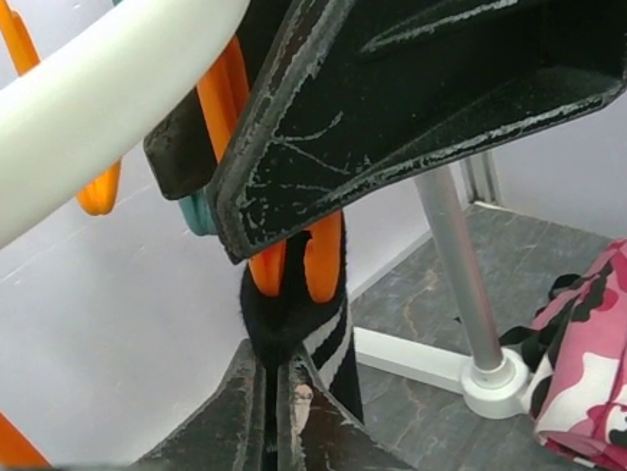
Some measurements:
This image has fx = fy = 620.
Tell me the depth offset from the point at (92,62) to the point at (143,192). Measure in centimetres. Reply in plain English.
Something like 50.7 centimetres.
Which has the larger depth value, the point at (616,85) or the point at (361,259)? Reply in plain English.
I'd go with the point at (361,259).
Of the point at (388,64) and the point at (524,460), which sits deeper in the scene? Reply in plain English.
Probably the point at (524,460).
Tell me the distance from the viewpoint to the point at (249,156). Measure in centimetres. Reply in plain English.
9.7 centimetres or so.
What's the 3D distance the point at (388,64) to the point at (524,460) in centimetres? Reply in plain English.
The distance is about 45.6 centimetres.
